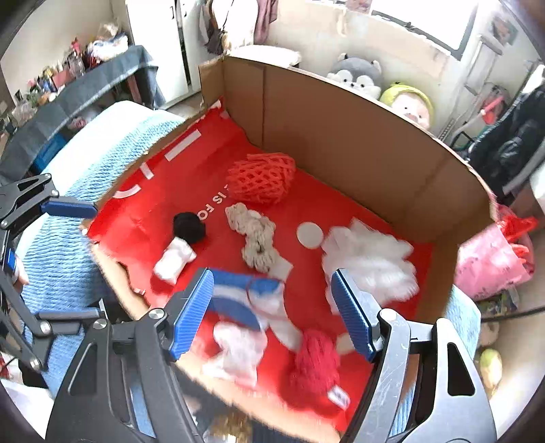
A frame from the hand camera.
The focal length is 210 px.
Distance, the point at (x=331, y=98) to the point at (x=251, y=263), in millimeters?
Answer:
My estimate is 181 mm.
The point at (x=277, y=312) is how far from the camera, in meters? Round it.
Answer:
It's about 0.20 m away.
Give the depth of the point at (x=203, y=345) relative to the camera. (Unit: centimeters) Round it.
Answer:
Roughly 17 cm.
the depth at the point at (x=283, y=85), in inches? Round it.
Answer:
Roughly 8 in.
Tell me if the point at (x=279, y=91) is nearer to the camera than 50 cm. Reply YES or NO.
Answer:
YES.
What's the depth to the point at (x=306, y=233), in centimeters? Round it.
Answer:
It's about 24 cm away.
